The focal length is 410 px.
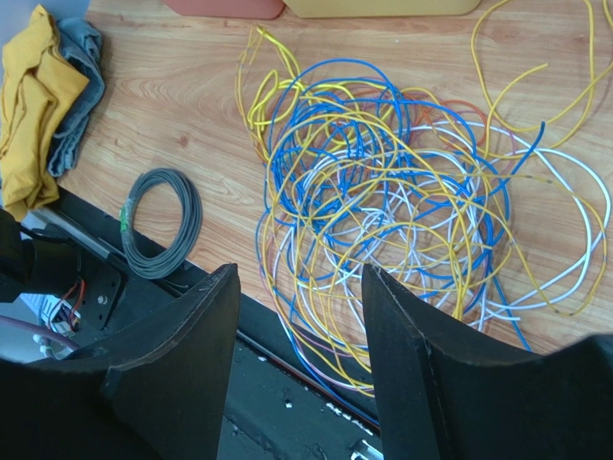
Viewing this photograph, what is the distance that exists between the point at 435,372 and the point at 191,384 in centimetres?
5.1

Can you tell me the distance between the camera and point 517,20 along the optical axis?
296 millimetres

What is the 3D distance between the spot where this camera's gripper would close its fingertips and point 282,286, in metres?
0.209

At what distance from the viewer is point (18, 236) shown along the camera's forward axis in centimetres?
43.2

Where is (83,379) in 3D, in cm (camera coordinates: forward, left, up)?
(4.6, 2.6, -1.7)

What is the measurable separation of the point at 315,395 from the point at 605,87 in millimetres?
291

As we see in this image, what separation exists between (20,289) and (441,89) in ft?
1.506

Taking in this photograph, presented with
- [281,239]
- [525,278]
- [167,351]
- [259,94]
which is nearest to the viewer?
[167,351]

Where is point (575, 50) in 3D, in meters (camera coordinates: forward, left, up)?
(0.273, -0.178, 0.119)

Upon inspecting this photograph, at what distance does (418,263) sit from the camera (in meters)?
0.288

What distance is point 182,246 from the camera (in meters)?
0.419

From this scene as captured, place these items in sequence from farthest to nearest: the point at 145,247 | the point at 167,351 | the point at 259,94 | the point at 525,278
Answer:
the point at 145,247
the point at 259,94
the point at 525,278
the point at 167,351

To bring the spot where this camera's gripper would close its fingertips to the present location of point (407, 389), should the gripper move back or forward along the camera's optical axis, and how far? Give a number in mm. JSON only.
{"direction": "back", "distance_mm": 64}

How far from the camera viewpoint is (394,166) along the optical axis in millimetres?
314

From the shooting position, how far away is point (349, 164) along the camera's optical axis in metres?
0.330

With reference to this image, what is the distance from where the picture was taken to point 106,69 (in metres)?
0.579

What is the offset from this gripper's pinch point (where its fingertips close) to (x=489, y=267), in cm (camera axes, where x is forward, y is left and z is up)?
(11.6, -12.1, -0.7)

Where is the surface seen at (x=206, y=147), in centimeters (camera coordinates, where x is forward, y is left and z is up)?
(43.9, 10.7, 8.8)

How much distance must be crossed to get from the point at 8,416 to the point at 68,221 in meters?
0.606

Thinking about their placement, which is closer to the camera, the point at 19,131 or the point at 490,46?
the point at 490,46

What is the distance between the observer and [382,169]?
0.306 m

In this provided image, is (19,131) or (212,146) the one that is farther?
(19,131)

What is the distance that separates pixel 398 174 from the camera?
307mm

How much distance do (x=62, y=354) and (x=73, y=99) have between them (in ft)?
1.058

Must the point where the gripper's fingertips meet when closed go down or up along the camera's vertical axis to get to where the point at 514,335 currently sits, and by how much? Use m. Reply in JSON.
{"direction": "down", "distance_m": 0.050}

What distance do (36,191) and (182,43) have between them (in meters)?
0.306

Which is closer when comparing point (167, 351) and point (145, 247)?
point (167, 351)
